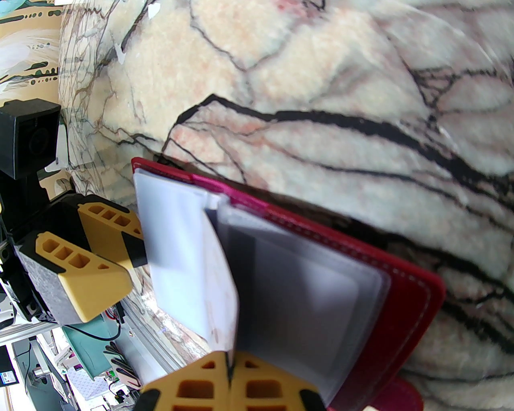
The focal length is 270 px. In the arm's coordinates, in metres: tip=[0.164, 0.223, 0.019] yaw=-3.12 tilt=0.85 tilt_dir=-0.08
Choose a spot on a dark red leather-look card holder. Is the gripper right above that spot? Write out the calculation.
Dark red leather-look card holder: pixel (415, 297)
Spot straight below the gripper: (254, 330)
Gap right in the image ≈ 0.047 m
Gap up in the image ≈ 0.040 m
Image right, in the arm's axes = (cos(yaw), sin(yaw)) = (cos(-3.12), sin(-3.12)) = (-1.000, -0.022)
Image up, in the arm's axes = (-sin(yaw), cos(yaw)) = (0.022, -1.000)
Move = gap right × image right + gap up × image up = 0.047 × (-1.000, -0.022) + 0.040 × (0.022, -1.000) = (-0.046, -0.041) m
New position = tip + move = (0.164, 0.223) + (-0.046, -0.041) = (0.118, 0.182) m
Length of the move = √((-0.046)² + (-0.041)²) = 0.062 m
Lined up (within 0.02 m)? 0.062 ≥ 0.02, so no
